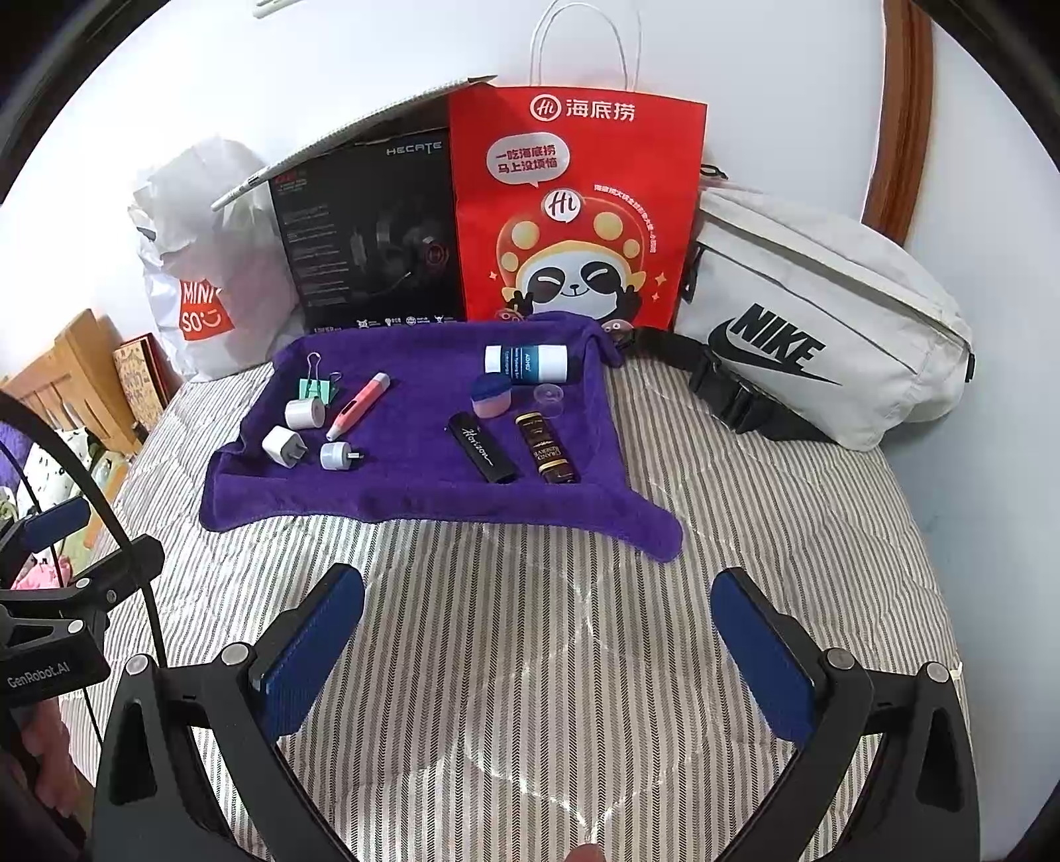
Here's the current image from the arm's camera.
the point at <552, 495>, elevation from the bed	34 millimeters
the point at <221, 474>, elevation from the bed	39 millimeters
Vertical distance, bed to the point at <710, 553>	0 millimeters
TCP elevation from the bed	131 millimeters
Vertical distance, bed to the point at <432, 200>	162 millimeters
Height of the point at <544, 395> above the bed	22 millimeters
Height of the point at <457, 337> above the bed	29 millimeters
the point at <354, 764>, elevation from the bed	0 millimeters
